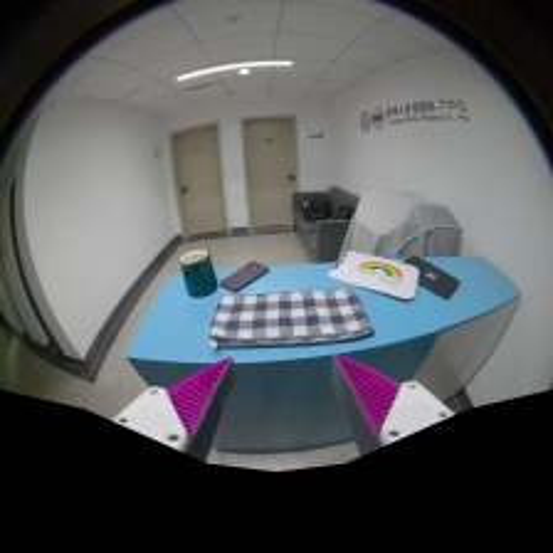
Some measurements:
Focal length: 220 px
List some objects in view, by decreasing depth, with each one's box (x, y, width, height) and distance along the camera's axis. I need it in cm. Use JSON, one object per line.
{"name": "beige door", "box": [244, 118, 52, 109], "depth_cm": 328.0}
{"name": "beige door", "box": [173, 126, 54, 109], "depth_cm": 325.6}
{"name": "black bag", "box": [301, 198, 30, 24], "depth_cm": 285.1}
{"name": "black bag", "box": [333, 205, 23, 15], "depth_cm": 238.9}
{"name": "gray sofa", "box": [291, 188, 67, 74], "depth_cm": 200.0}
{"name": "gray fabric cover", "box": [341, 190, 121, 67], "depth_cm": 94.0}
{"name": "purple smartphone", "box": [220, 262, 49, 29], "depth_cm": 71.8}
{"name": "black notebook", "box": [405, 257, 54, 42], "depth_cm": 62.8}
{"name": "white rainbow notebook", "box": [328, 252, 92, 47], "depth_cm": 61.8}
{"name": "teal mug", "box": [180, 249, 37, 47], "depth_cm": 59.5}
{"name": "checkered cloth", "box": [210, 289, 163, 59], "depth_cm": 50.6}

